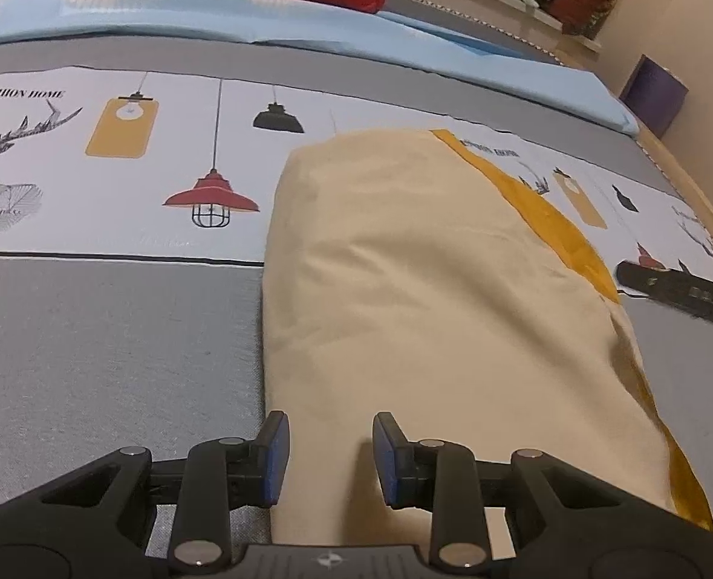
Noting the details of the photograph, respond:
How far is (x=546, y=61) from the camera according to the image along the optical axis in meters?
1.201

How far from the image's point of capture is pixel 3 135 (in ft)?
1.074

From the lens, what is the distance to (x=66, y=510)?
5.9 centimetres

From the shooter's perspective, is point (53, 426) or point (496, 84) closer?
point (53, 426)

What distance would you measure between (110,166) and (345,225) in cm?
25.4

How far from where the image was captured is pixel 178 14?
0.568 metres

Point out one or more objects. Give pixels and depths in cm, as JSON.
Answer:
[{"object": "folded cream garment", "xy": [431, 296], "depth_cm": 20.7}]

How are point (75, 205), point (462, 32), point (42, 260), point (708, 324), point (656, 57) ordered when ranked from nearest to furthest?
point (42, 260) → point (75, 205) → point (708, 324) → point (462, 32) → point (656, 57)

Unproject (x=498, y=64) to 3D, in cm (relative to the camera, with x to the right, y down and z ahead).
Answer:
(31.2, -49.1, 86.4)

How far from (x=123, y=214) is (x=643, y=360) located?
0.511 metres

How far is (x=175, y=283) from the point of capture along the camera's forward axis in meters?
0.293

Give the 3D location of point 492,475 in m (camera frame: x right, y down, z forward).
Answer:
(0.033, 0.044, 0.097)

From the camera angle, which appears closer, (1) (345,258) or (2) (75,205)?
(1) (345,258)

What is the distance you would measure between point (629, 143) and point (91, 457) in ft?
4.057

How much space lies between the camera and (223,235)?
0.337 metres

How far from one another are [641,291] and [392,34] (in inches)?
23.89

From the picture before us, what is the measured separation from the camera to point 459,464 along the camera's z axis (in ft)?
0.307

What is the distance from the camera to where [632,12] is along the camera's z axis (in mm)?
1147
